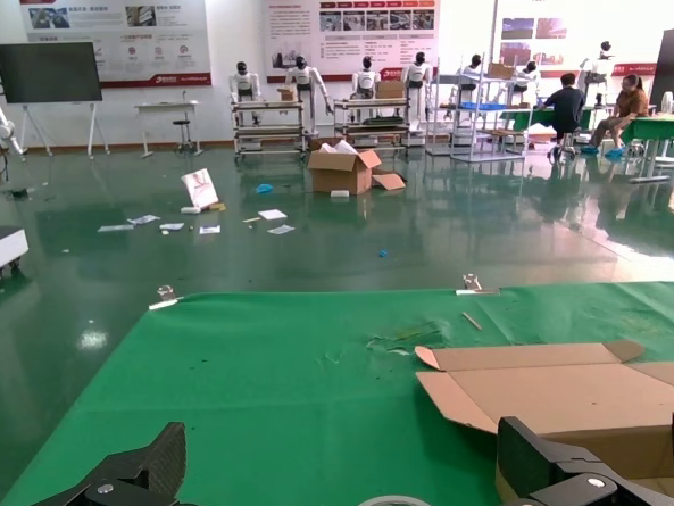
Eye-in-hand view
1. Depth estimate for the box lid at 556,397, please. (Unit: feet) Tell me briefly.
I'd estimate 1.7 feet.
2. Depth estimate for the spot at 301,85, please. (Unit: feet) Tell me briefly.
I'd estimate 17.6 feet.
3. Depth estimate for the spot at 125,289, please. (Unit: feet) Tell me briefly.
I'd estimate 7.8 feet.
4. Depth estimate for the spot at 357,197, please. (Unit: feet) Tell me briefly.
I'd estimate 13.7 feet.
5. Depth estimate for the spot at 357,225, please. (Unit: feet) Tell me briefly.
I'd estimate 11.3 feet.
